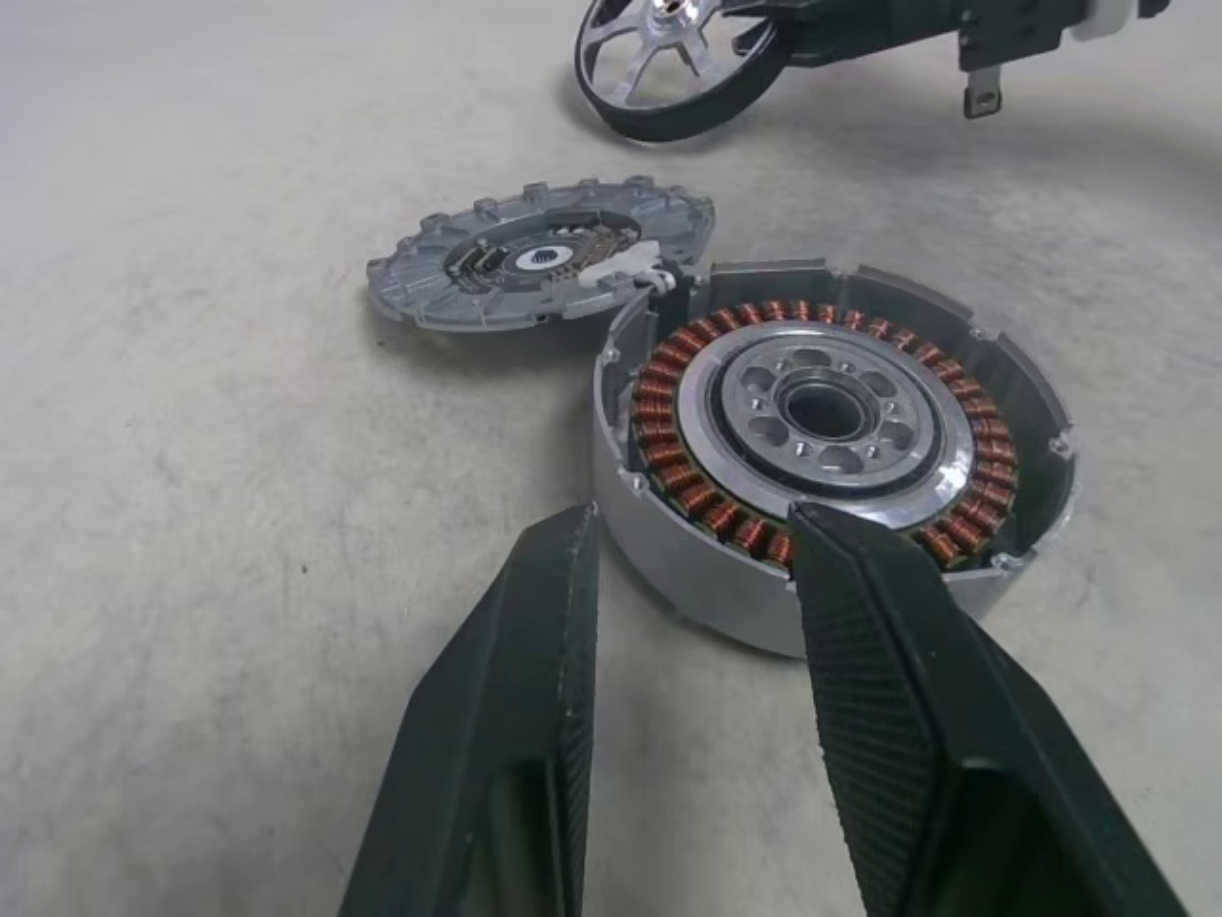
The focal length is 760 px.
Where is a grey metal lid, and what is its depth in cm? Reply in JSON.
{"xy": [499, 266], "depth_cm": 16.1}
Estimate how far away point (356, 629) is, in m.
0.114
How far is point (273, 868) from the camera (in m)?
0.091
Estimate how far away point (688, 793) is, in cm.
9.4
